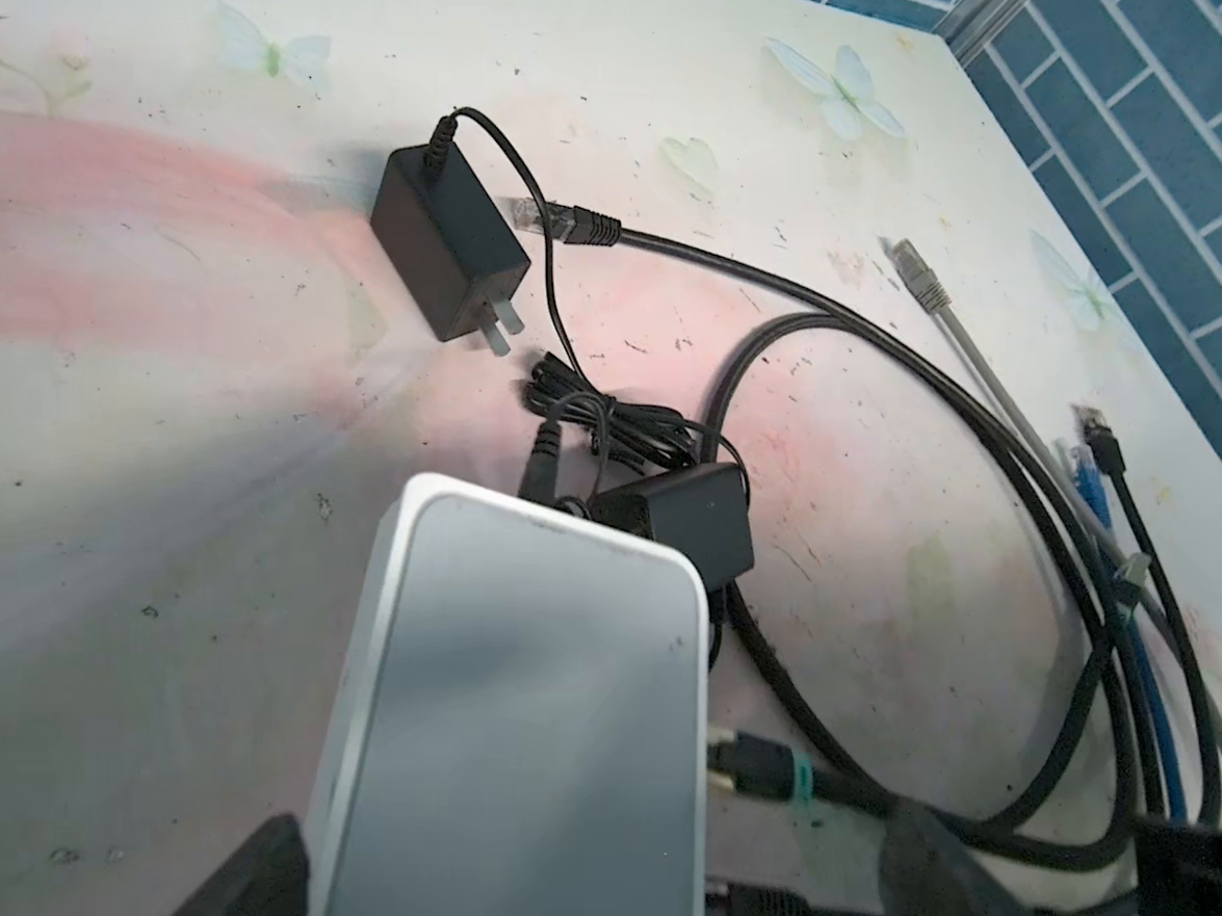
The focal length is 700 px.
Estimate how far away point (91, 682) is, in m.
0.159
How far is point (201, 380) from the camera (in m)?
0.199
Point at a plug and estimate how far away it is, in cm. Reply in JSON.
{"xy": [453, 250], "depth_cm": 21.9}
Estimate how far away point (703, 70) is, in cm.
40.1
